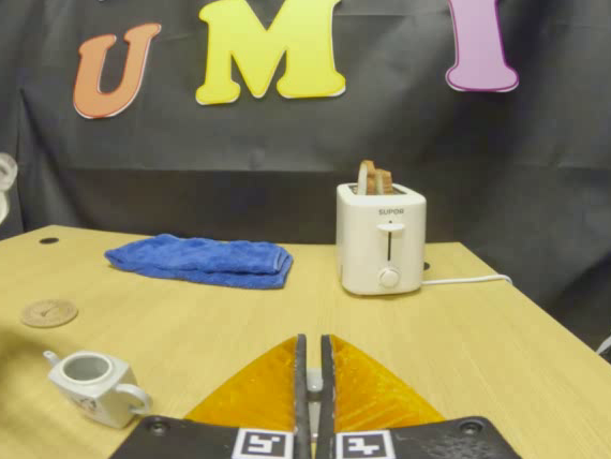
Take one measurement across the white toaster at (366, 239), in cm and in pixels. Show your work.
True size ≈ 13.2 cm
Opposite edges: (336, 239), (423, 239)
Apparent size = 423 - 336 = 87 px
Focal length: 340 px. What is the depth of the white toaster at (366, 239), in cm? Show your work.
Distance = focal length * true size / apparent size = 340 * 13.2 / 87 = 51.6 cm
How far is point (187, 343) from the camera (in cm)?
34.6
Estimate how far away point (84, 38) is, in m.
0.824
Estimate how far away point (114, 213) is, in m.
0.829
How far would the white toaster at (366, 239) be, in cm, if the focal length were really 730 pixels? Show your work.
Distance = focal length * true size / apparent size = 730 * 13.2 / 87 = 110.8 cm
